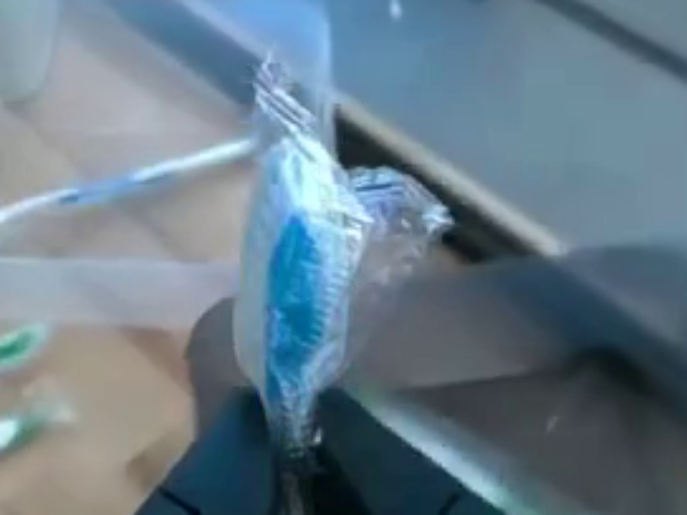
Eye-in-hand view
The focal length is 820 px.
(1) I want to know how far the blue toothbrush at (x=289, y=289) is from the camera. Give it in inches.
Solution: 3.7 in
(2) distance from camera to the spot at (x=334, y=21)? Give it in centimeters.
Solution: 180.8 cm
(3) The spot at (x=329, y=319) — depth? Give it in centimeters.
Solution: 9.5 cm
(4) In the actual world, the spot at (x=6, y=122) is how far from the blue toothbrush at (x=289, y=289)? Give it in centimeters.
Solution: 38.6 cm
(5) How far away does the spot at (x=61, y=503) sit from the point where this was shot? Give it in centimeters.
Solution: 31.6 cm
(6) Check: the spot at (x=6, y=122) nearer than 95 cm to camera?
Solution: Yep
